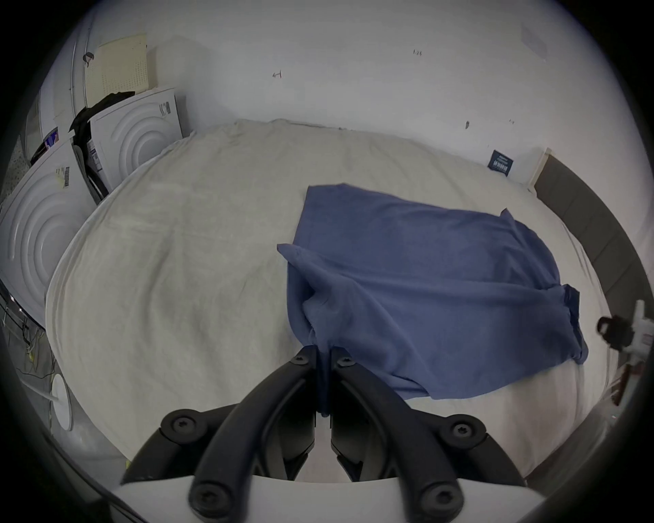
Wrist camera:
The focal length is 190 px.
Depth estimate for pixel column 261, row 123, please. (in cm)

Roughly 71 cm

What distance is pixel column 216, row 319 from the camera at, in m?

Roughly 0.18 m

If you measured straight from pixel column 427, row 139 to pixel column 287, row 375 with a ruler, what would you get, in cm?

Roughly 112 cm

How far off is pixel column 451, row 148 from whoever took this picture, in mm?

Roughly 783 mm

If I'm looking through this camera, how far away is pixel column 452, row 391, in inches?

Roughly 6 in

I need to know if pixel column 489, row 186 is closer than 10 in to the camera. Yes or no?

No

